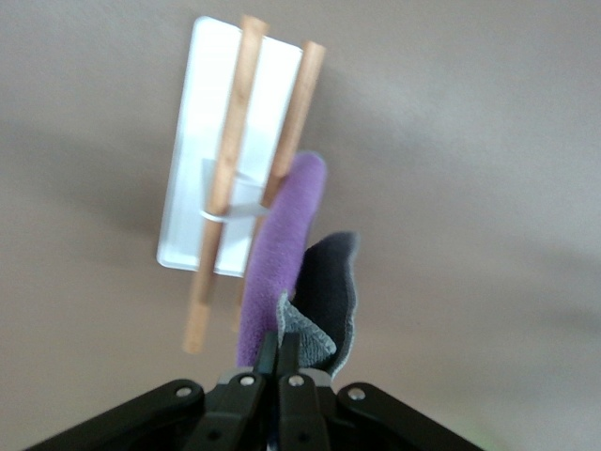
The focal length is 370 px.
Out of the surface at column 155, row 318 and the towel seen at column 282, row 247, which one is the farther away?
the surface at column 155, row 318
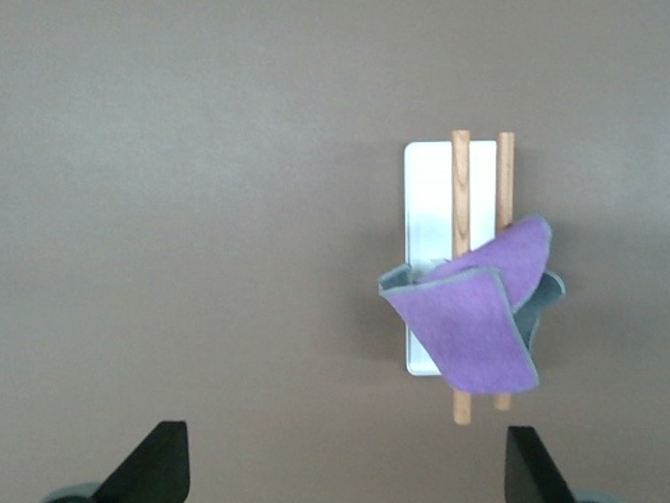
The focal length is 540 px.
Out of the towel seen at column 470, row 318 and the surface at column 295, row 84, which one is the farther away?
the surface at column 295, row 84
